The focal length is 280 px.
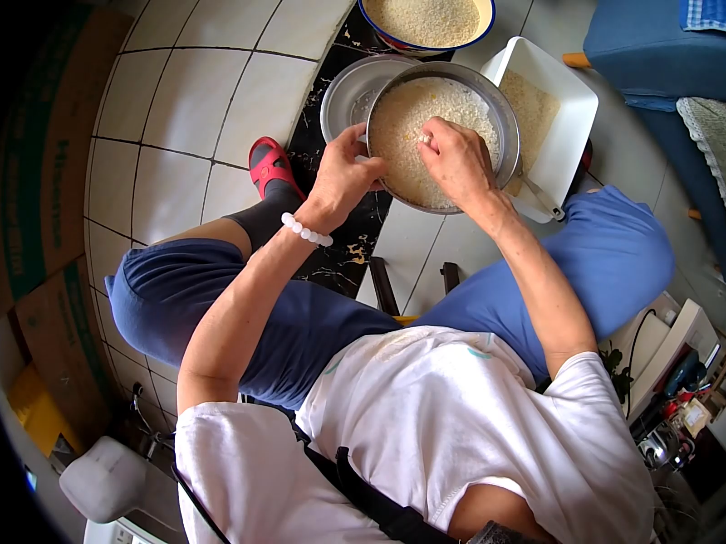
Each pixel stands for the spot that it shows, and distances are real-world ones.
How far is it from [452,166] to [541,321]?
0.677 ft

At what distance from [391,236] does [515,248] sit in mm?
405

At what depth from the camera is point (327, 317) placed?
15.45 inches

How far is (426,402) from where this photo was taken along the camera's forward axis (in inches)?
10.03

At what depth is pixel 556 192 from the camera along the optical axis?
1.429ft

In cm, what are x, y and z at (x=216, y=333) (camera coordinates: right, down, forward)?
(-13.9, 5.6, 23.0)

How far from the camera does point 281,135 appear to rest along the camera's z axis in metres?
0.581

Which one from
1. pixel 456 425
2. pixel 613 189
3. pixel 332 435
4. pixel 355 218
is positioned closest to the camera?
pixel 456 425

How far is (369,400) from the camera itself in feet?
0.909

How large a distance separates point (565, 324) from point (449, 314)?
0.184 metres

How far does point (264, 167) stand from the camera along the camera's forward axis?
53.9cm

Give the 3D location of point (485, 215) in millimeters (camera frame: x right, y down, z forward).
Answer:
(125, -60, 263)

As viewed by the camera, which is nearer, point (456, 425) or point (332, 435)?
point (456, 425)

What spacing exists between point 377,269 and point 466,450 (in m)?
0.470

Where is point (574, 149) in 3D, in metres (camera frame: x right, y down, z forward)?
(0.407, -0.250, 0.391)

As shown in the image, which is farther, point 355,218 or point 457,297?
point 355,218

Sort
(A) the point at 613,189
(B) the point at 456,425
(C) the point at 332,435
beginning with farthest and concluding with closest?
(A) the point at 613,189 > (C) the point at 332,435 > (B) the point at 456,425

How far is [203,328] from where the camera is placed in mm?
230

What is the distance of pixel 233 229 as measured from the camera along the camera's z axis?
0.388m

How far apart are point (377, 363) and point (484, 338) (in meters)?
0.144

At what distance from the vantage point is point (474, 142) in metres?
0.248

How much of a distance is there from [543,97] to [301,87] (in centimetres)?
56.7
